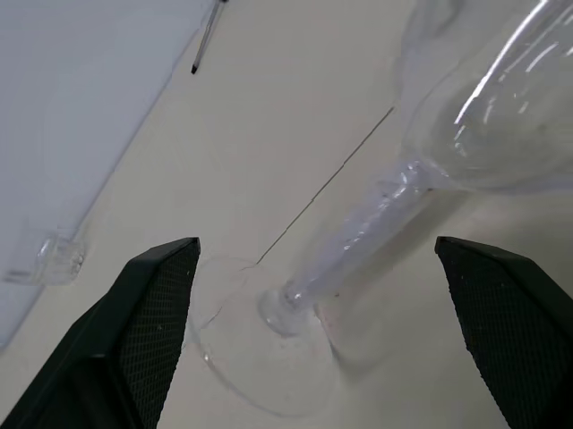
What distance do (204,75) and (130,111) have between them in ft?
0.620

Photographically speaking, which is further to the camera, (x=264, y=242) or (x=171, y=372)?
(x=264, y=242)

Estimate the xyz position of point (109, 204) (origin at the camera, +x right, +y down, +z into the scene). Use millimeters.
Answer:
(-247, -6, 509)

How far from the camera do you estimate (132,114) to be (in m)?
0.561

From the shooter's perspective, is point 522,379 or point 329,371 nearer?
point 522,379

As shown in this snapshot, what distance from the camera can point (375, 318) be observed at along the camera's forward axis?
0.143m

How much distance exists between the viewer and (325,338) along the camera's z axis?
160 mm

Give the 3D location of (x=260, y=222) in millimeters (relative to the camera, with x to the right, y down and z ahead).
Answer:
(-14, 9, 233)

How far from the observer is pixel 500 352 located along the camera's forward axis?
0.073m

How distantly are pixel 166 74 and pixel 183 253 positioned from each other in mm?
531

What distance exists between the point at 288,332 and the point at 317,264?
3.8 centimetres

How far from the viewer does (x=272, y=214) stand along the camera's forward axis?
227 millimetres

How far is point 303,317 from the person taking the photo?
0.559 feet

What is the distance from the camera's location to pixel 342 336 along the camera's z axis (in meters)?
0.154

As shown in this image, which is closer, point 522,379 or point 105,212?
point 522,379

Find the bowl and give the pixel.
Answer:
(500, 117)

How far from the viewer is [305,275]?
0.167 metres

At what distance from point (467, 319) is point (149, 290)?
73mm
